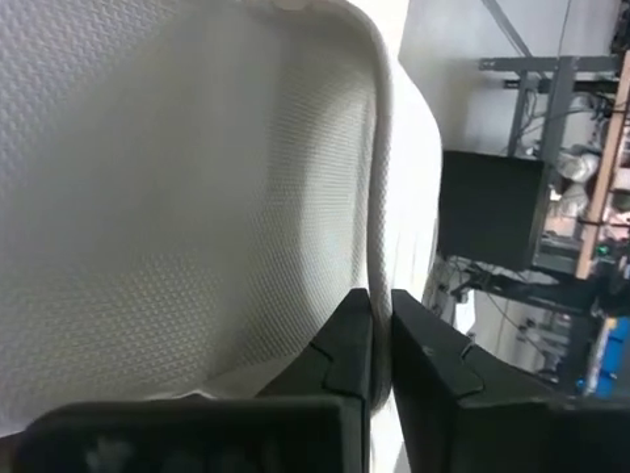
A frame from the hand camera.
**Question:** Next, the distance between the spot at x=416, y=398 and the spot at x=479, y=191. Use cm.
**Answer:** Approx. 254 cm

**Question:** Which is farther away in this picture, the spot at x=479, y=191 or the spot at x=19, y=142?
**Answer:** The spot at x=479, y=191

**Question:** Camera-to-spot at x=415, y=439 range, in cm?
**Answer:** Approx. 8 cm

**Question:** Report the depth value at the spot at x=7, y=227. Use cm.
**Answer:** Approx. 9 cm

**Question:** ok so the spot at x=148, y=160 and the spot at x=416, y=398, which one is further away from the camera in this shot
**Answer:** The spot at x=148, y=160

